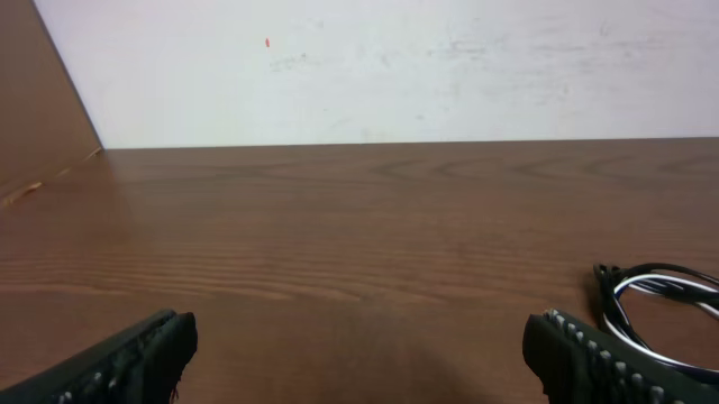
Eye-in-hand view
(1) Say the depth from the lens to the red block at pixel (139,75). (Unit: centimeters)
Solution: This image doesn't seem to have a red block in it.
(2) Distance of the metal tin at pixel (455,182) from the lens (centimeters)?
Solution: This photo doesn't show any metal tin.
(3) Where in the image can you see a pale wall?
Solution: (392,67)
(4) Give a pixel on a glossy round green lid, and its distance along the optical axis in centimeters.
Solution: I can't see the glossy round green lid here.
